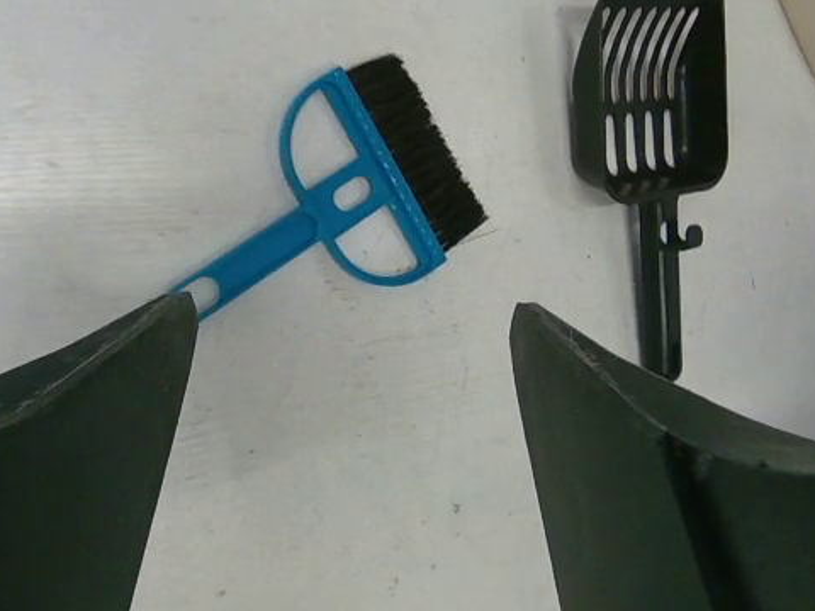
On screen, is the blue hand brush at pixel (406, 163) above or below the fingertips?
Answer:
Above.
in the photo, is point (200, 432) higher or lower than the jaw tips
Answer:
Lower.
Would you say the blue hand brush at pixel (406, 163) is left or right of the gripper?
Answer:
Right.
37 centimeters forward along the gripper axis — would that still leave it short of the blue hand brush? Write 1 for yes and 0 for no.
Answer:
0
